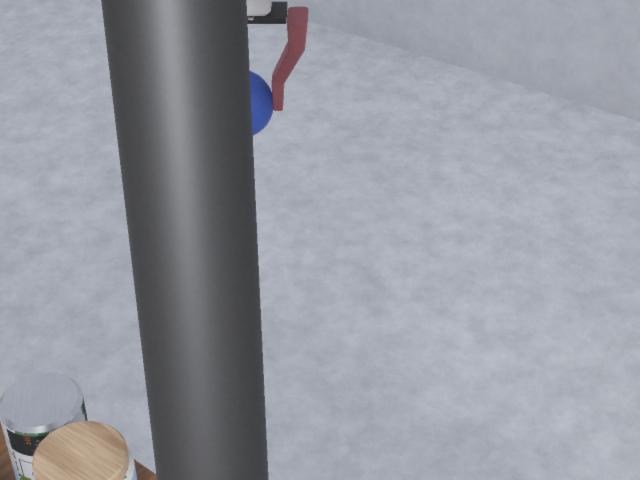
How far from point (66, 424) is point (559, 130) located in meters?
2.426

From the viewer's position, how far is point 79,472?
89.1cm

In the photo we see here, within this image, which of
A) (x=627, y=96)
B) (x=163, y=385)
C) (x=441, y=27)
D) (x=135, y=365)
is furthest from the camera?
(x=441, y=27)

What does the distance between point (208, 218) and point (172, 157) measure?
0.091 ft

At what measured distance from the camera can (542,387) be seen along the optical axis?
238.7 centimetres

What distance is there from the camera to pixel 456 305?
2.593 metres

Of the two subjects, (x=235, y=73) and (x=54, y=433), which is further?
(x=54, y=433)

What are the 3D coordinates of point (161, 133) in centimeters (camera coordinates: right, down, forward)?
(-5.4, -3.6, 38.1)

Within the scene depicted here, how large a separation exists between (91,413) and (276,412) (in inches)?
15.25

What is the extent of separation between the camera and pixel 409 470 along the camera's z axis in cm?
221.2

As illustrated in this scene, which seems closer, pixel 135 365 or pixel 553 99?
pixel 135 365

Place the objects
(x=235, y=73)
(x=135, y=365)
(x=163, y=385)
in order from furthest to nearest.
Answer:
(x=135, y=365), (x=163, y=385), (x=235, y=73)

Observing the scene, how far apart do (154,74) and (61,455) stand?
60.3 cm

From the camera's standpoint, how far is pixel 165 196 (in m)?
0.394

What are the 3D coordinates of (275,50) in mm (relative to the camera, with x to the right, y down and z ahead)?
(-141, -602, 3545)

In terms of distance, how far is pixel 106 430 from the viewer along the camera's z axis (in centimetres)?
92.6

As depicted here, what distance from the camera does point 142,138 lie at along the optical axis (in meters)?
0.385

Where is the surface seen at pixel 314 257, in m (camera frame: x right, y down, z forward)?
(-0.013, 0.043, 2.734)

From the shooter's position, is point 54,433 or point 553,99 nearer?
point 54,433

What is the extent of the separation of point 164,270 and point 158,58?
84mm

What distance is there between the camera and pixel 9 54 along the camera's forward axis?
3.533 m

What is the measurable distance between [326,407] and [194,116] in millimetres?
2006

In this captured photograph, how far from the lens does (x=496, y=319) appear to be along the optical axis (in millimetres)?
2555
